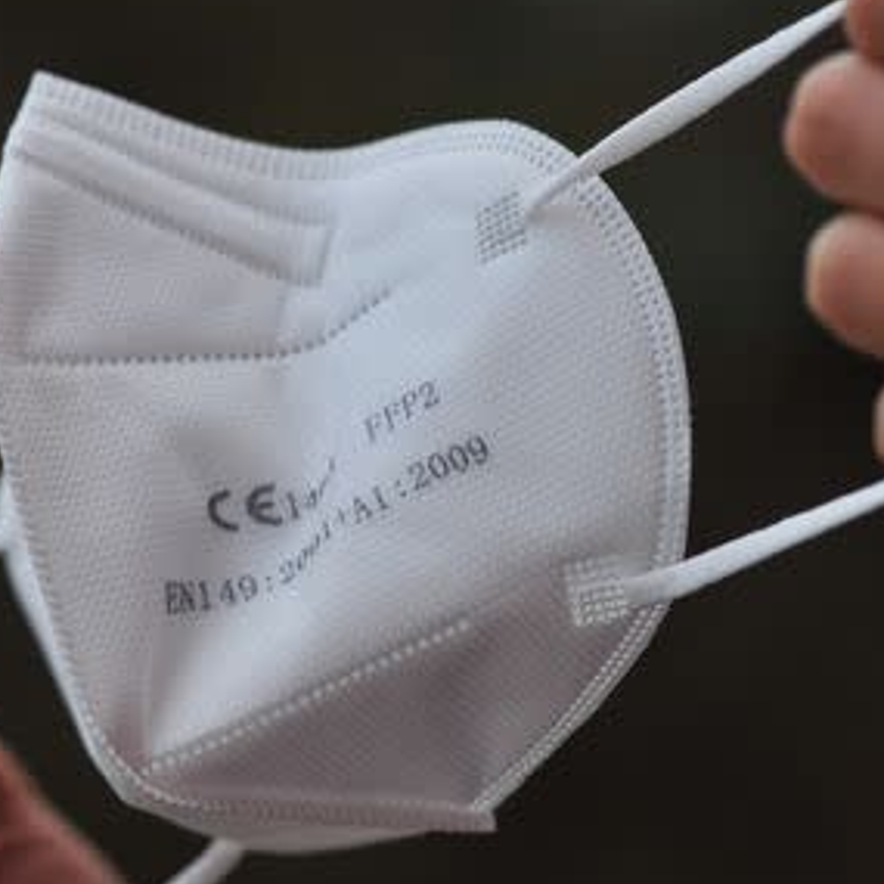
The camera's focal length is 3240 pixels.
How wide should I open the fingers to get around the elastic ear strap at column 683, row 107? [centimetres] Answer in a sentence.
That'd be about 0.6cm.
